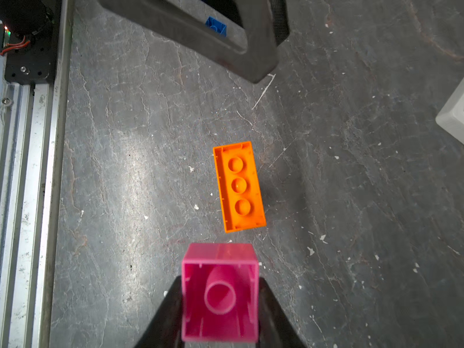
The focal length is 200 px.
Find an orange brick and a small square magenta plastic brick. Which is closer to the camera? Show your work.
Orange brick: at (234, 158), depth ≈ 16.0 cm
Small square magenta plastic brick: at (219, 267), depth ≈ 8.6 cm
Depths: 8.6 < 16.0
Closer to the camera: small square magenta plastic brick
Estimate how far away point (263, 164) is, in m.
0.289
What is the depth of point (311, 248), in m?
0.270
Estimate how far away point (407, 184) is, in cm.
28.4
